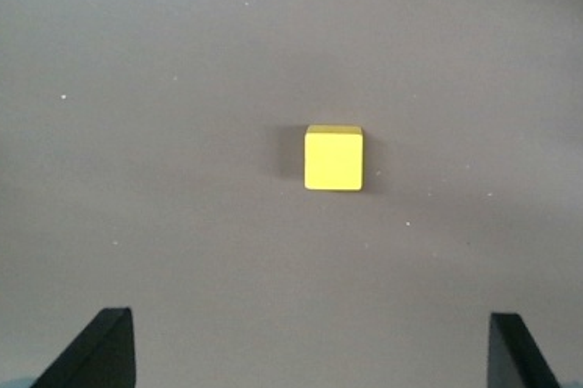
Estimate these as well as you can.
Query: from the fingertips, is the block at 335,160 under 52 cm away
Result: yes
